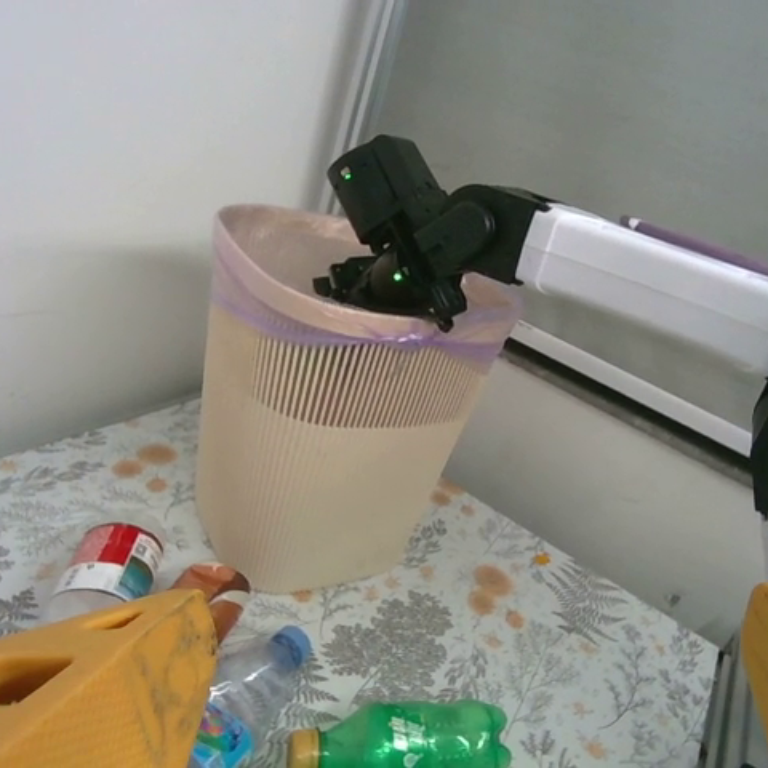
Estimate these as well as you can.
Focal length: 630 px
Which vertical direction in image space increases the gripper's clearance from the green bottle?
up
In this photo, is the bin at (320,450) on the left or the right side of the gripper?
left
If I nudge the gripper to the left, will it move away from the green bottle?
no
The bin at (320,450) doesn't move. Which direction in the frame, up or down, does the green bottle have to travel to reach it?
up
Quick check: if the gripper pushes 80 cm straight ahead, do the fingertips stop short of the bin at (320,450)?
no
